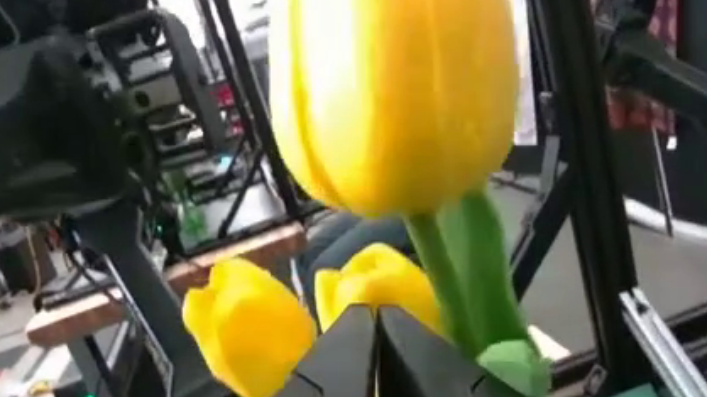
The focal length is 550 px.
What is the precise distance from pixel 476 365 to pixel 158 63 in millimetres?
157

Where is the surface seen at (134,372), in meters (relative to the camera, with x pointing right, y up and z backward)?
(-0.749, -0.595, -1.798)

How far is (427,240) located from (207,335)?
76 millimetres

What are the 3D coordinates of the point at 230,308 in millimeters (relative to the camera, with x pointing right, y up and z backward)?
(-34, -31, -150)

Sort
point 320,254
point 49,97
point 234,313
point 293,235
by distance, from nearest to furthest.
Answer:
point 234,313
point 49,97
point 293,235
point 320,254

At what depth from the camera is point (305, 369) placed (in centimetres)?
7.4

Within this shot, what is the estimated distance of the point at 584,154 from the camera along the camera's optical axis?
452 millimetres

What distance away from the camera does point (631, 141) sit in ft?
9.36

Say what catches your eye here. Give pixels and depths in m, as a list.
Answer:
- big bud [400,65]: 0.096 m

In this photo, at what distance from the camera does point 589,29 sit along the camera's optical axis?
434 millimetres

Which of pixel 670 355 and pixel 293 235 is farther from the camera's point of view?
pixel 293 235

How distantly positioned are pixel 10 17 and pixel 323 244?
6.437 feet

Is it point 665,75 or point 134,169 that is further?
point 665,75

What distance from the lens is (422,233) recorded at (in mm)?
111

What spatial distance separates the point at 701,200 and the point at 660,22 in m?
0.82

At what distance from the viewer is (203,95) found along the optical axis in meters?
0.19

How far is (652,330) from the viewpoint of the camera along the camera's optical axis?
46.5cm

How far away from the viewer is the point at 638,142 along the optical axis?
2817 millimetres
